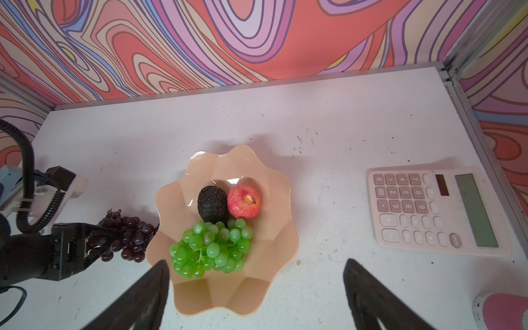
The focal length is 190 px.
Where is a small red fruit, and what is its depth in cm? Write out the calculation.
Position in the image: (242, 196)
Edge pixels: (227, 198), (260, 204)
Apparent span = sqrt((260 - 227)^2 + (204 - 198)^2) = 34 px
Real span: about 5.9 cm
Distance from the camera = focal length * real span / apparent span = 190 * 5.9 / 34 = 33.0 cm
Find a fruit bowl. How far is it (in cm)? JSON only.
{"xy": [235, 291], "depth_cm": 28.5}
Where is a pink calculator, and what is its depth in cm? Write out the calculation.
Position in the image: (437, 210)
Edge pixels: (438, 169), (439, 251)
Apparent span = sqrt((439 - 438)^2 + (251 - 169)^2) = 82 px
Real span: about 12.6 cm
Distance from the camera = focal length * real span / apparent span = 190 * 12.6 / 82 = 29.2 cm
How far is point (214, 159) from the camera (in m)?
0.37
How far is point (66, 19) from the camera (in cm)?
41.6
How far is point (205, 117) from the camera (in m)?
0.49
